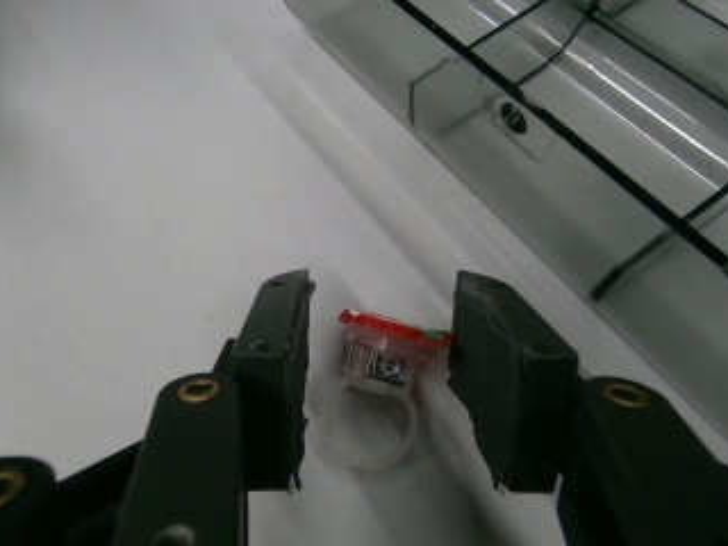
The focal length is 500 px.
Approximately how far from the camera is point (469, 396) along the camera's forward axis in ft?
0.278

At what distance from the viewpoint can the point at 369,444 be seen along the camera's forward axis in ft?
0.350

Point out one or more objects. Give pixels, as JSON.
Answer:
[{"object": "ring", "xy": [378, 381]}]

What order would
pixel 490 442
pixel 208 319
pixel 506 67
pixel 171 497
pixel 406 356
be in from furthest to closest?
pixel 506 67 → pixel 208 319 → pixel 406 356 → pixel 490 442 → pixel 171 497

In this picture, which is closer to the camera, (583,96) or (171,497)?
(171,497)

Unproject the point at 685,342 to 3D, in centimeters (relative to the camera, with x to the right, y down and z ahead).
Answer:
(6.9, 1.5, 11.0)

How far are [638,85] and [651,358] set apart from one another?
76 mm

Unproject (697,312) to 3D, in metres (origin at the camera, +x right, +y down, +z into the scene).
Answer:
(0.073, 0.009, 0.112)

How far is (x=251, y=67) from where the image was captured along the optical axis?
6.15 inches

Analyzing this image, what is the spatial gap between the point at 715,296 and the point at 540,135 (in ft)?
0.184

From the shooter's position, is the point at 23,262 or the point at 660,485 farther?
the point at 23,262

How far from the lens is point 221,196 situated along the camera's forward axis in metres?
0.137

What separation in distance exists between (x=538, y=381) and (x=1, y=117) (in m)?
0.185

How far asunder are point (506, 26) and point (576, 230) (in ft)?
0.232

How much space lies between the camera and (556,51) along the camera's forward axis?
0.479ft

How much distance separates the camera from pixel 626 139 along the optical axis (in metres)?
0.132

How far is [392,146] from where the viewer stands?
13.8 centimetres

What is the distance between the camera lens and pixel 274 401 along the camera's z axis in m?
0.068
